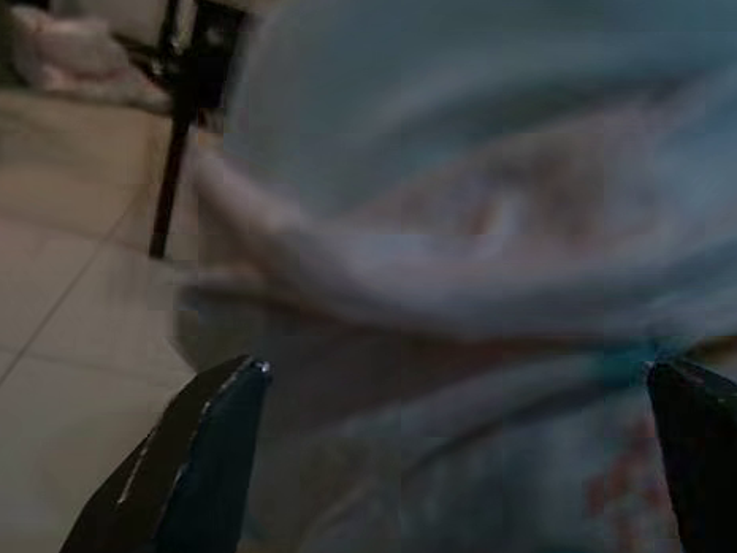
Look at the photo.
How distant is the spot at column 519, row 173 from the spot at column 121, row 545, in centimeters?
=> 12.9cm.
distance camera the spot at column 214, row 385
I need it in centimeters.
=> 9.4cm.
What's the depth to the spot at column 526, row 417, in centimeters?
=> 15.0cm.
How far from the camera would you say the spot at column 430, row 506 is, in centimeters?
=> 16.6cm.
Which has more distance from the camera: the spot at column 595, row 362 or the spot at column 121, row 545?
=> The spot at column 595, row 362.
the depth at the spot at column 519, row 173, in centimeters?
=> 16.5cm.
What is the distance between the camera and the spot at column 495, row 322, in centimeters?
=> 14.8cm.
